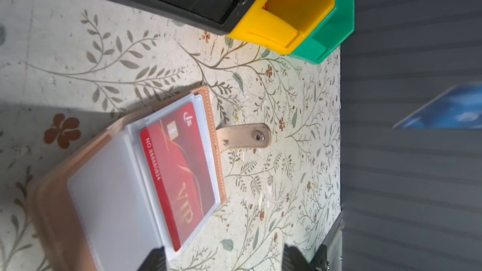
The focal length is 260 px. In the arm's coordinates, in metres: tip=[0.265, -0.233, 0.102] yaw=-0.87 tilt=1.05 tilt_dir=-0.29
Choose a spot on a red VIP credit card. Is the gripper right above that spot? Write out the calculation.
Red VIP credit card: pixel (181, 178)
Spot straight below the gripper: (109, 218)
Error right in the image ≈ 0.054 m
Error up in the image ≈ 0.011 m
Image right, in the arm's axes = (cos(yaw), sin(yaw)) = (cos(-0.87), sin(-0.87)) = (0.645, -0.764)
Image up, in the arm's axes = (-sin(yaw), cos(yaw)) = (0.764, 0.645)
Move = error right × image right + error up × image up = 0.054 × (0.645, -0.764) + 0.011 × (0.764, 0.645) = (0.043, -0.034) m
Goal = tip + move = (0.265, -0.233) + (0.043, -0.034) = (0.308, -0.267) m
Distance to move = √(0.043² + (-0.034)²) = 0.055 m
Lined up (within 0.02 m)? 0.055 ≥ 0.02, so no
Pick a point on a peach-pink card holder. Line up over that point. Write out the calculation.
Peach-pink card holder: pixel (62, 243)
Spot straight below the gripper: (109, 218)
Error right in the image ≈ -0.023 m
Error up in the image ≈ -0.004 m
Image right, in the arm's axes = (cos(yaw), sin(yaw)) = (cos(-0.87), sin(-0.87)) = (0.645, -0.764)
Image up, in the arm's axes = (-sin(yaw), cos(yaw)) = (0.764, 0.645)
Move = error right × image right + error up × image up = -0.023 × (0.645, -0.764) + (-0.004) × (0.764, 0.645) = (-0.018, 0.015) m
Goal = tip + move = (0.265, -0.233) + (-0.018, 0.015) = (0.247, -0.218) m
Distance to move = √((-0.018)² + 0.015²) = 0.023 m
Already lined up (within 0.02 m)? 0.023 ≥ 0.02, so no
